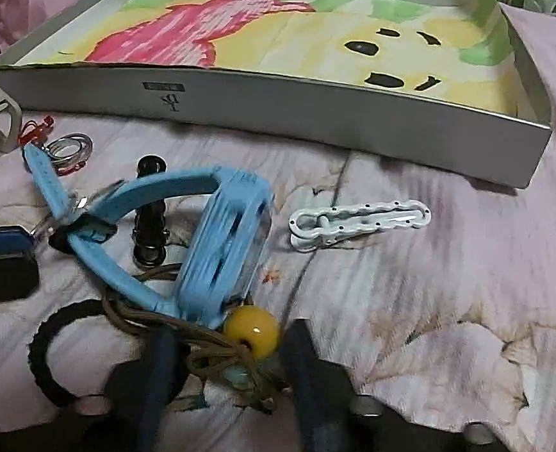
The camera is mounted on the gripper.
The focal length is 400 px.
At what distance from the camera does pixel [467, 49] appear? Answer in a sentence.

I'd say 242 mm.

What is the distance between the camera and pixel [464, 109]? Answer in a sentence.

Pixel [464, 109] sits about 139 mm away.

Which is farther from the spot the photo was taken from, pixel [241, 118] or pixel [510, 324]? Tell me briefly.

Looks like pixel [241, 118].

